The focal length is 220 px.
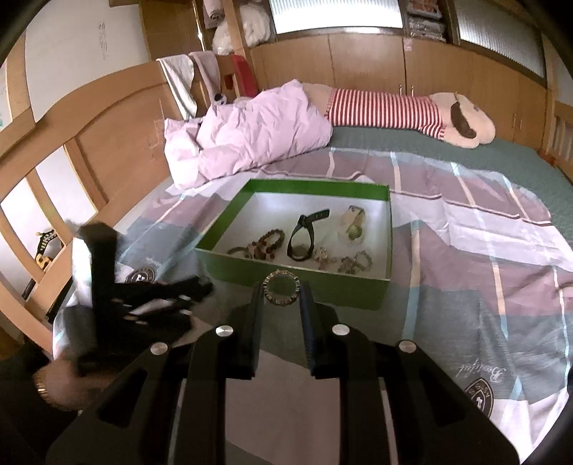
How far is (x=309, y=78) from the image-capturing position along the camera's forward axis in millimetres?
976

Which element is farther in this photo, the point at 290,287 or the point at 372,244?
the point at 372,244

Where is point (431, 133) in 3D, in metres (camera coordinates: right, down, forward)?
(0.608, -0.410, 0.689)

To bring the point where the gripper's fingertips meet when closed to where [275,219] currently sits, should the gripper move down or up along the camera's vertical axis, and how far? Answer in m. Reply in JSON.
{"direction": "up", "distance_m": 0.064}

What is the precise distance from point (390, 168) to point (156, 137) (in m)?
0.75

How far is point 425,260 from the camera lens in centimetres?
29.1

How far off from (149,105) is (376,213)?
0.75m

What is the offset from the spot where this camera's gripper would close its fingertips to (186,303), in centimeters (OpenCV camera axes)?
(-10.2, 3.7, 7.9)

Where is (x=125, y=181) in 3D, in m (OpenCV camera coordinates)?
(-0.482, -0.157, 0.537)

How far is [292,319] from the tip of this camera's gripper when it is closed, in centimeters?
17.3

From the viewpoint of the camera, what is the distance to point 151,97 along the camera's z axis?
544mm

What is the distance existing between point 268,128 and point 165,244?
0.44m

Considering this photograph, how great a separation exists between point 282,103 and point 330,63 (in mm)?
555

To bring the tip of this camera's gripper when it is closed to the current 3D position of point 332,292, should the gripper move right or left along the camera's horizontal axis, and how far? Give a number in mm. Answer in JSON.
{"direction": "right", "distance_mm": 61}

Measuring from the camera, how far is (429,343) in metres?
0.21

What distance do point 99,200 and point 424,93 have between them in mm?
1437

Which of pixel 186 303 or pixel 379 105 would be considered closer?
pixel 186 303

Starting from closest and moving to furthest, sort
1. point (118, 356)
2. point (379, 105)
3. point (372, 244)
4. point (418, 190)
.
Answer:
point (118, 356)
point (372, 244)
point (418, 190)
point (379, 105)

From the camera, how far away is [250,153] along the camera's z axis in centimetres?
61.1

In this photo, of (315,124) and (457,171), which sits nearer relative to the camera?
(457,171)

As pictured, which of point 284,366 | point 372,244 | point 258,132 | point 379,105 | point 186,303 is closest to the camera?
point 186,303

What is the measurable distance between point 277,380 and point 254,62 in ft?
4.58

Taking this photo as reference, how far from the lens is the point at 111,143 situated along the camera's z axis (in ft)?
1.52

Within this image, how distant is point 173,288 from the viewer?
0.745 feet

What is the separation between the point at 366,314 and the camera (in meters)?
0.27

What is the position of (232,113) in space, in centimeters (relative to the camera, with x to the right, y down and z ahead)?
(-16.5, -39.4, 64.0)

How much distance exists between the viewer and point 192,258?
403 millimetres
